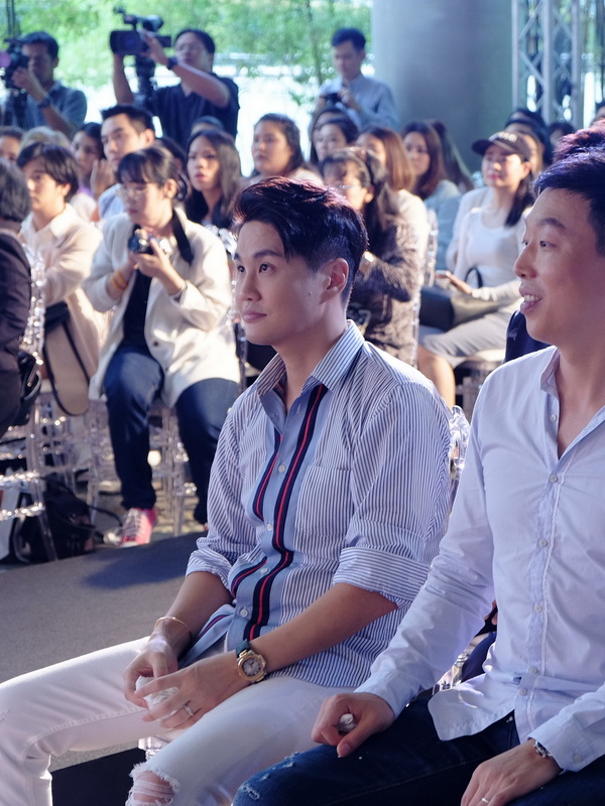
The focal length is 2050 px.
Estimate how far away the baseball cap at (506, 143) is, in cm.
750.0
